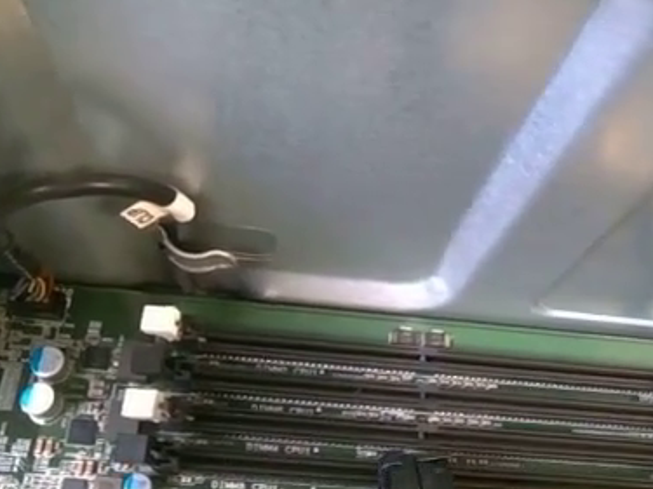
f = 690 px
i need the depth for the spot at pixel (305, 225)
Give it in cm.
15.8 centimetres

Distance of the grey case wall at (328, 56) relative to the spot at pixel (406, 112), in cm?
1.8 centimetres

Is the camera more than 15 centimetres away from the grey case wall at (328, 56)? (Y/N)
N

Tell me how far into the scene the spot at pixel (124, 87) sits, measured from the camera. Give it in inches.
4.6 inches

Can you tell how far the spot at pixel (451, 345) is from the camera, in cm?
18.7 centimetres

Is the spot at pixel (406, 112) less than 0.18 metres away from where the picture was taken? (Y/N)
Y

